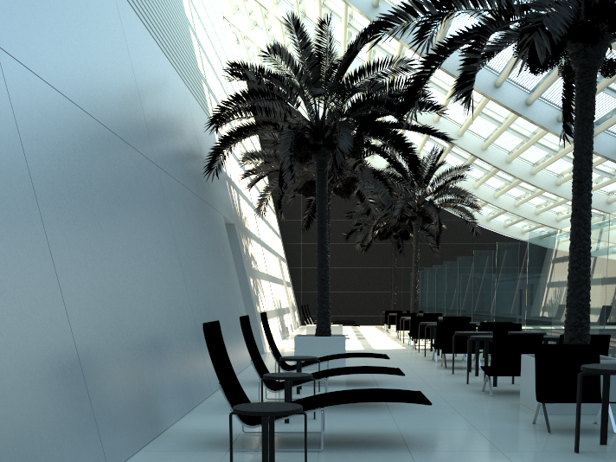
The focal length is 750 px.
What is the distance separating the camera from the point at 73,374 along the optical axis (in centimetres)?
557

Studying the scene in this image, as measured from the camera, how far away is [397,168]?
16391 millimetres

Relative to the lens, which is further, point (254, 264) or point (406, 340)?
point (406, 340)

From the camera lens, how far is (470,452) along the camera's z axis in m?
6.44

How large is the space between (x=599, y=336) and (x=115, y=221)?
21.8 ft

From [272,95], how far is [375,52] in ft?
38.2

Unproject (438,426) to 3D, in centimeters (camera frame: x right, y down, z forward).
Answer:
(140, 206, 787)

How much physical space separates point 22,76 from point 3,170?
1260 millimetres

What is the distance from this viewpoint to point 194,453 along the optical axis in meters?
6.46

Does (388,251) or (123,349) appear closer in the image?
(123,349)

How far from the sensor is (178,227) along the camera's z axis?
37.5ft

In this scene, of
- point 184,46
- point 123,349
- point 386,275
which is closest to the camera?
point 123,349

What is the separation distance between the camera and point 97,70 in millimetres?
9001

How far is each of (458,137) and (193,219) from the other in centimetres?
1631

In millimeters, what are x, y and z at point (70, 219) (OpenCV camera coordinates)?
(-1991, -83, 6563)

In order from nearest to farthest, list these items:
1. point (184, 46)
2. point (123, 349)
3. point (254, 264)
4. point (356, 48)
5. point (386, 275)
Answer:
1. point (123, 349)
2. point (356, 48)
3. point (184, 46)
4. point (254, 264)
5. point (386, 275)

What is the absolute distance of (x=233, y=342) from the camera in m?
14.0

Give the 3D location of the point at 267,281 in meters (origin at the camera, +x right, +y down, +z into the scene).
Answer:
(-1.32, 1.64, 24.93)

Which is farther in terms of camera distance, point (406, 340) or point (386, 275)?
point (386, 275)

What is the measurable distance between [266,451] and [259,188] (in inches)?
1033

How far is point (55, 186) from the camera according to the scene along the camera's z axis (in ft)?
21.1

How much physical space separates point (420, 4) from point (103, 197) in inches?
175

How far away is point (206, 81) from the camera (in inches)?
818
